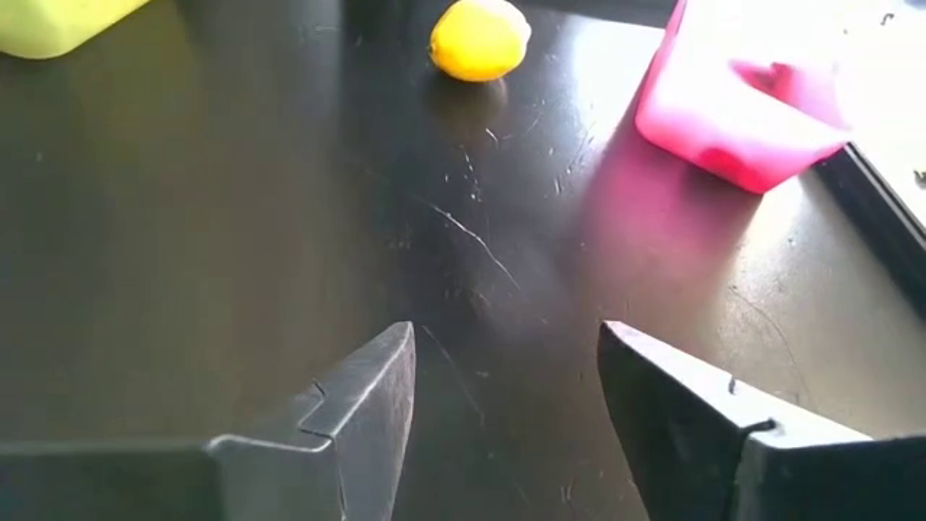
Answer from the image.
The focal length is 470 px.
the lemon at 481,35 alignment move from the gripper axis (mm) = 5 to the left, 85 up
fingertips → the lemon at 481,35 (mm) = 238
